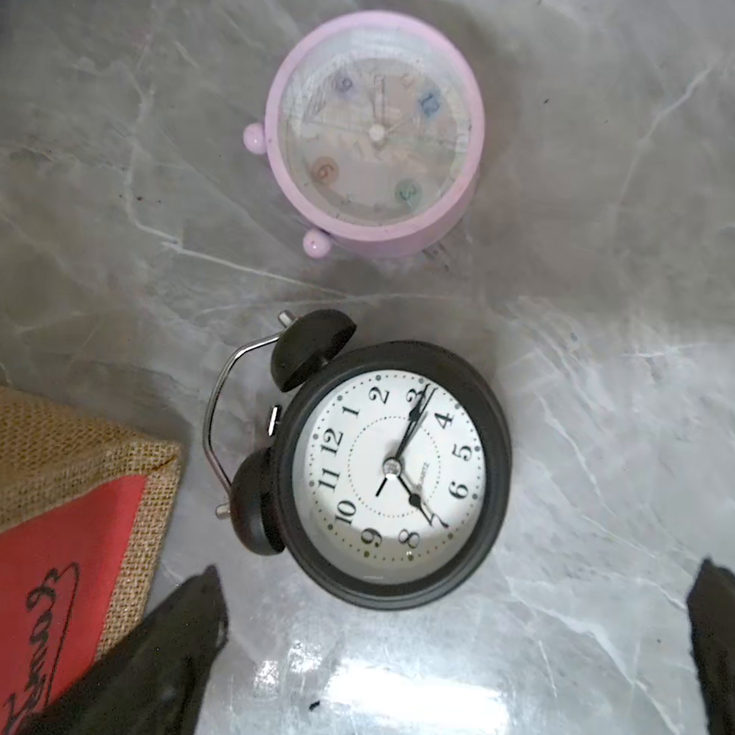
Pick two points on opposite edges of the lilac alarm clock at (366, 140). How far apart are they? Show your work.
True size ≈ 8.2 cm
Edges: (282, 188), (474, 79)
Size in pixels = √((474 - 282)² + (188 - 79)²) = 221 px
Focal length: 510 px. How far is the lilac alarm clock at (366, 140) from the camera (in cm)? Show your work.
Distance from the camera = focal length × true size / size in pixels = 510 × 8.2 / 221 = 18.9 cm
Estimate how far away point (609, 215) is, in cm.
22.5
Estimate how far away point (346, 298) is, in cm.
22.3
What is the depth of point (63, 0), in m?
0.233
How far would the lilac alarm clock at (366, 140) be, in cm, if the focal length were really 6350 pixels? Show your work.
Distance from the camera = focal length × true size / size in pixels = 6350 × 8.2 / 221 = 235.6 cm
